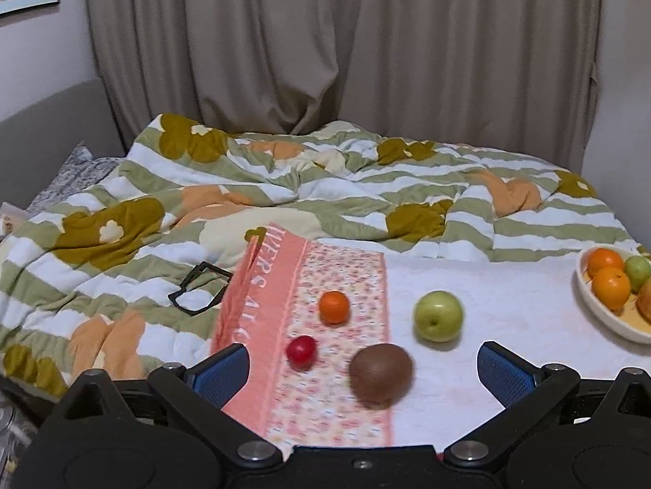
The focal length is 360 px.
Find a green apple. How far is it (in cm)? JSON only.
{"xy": [439, 314], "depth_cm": 35.5}
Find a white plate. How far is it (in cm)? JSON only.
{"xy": [606, 316], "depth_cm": 36.9}
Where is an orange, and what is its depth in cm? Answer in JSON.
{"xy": [611, 286], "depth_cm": 38.4}
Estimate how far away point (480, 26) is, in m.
1.149
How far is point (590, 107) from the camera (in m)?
1.205
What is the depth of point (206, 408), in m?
0.076
